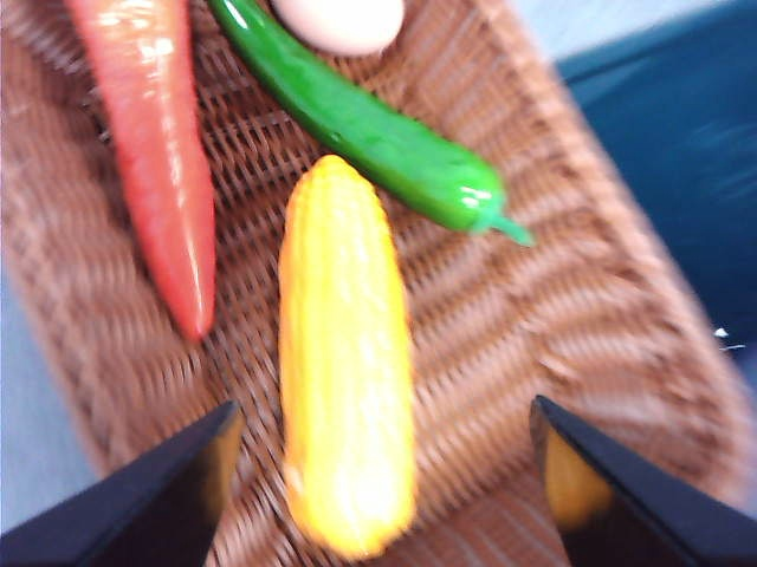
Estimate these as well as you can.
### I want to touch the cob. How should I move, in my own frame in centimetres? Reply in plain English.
About 0.4 cm left, 4.7 cm down and 3.5 cm forward.

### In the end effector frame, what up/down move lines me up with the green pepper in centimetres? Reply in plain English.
Should be 5.2 cm up.

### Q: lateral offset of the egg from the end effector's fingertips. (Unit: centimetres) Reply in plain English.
Should be 2.1 cm left.

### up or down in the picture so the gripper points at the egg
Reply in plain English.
Up, in its own frame.

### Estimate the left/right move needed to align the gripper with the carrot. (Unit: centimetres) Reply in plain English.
8.5 cm left to line up with the carrot.

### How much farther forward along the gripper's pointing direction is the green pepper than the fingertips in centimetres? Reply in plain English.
12.9 cm forward.

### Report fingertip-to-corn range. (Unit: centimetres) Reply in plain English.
Around 5.9 cm, I'd say.

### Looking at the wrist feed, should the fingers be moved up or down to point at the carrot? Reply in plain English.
Up, as the camera sees it.

